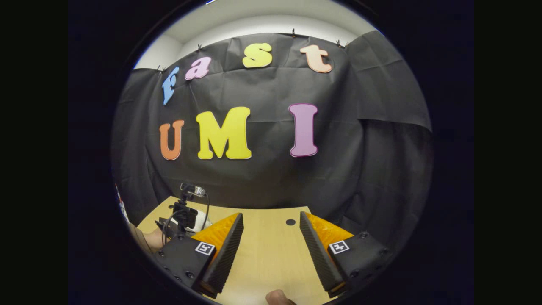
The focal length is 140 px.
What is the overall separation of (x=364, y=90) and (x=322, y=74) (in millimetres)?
328

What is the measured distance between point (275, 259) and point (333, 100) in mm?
1019

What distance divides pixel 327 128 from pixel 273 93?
1.283ft

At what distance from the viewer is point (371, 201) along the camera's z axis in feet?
2.554

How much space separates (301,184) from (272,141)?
1.133ft

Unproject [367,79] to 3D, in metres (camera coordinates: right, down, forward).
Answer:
(0.681, -0.670, 0.585)

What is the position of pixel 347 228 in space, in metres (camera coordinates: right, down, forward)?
(0.674, 0.609, 0.921)

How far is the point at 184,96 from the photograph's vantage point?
0.743 metres

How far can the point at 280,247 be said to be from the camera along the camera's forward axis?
53.6 centimetres

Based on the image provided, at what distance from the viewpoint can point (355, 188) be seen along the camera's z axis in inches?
33.95

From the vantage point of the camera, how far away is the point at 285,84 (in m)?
0.692

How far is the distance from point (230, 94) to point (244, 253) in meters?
0.946

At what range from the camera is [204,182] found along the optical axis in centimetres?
83.8

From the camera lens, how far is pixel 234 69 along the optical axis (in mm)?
666

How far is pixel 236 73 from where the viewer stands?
0.675 metres

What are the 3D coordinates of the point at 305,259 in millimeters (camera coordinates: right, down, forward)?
(158, 451, 444)

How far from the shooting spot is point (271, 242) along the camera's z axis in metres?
0.572

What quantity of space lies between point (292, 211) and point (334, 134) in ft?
2.001
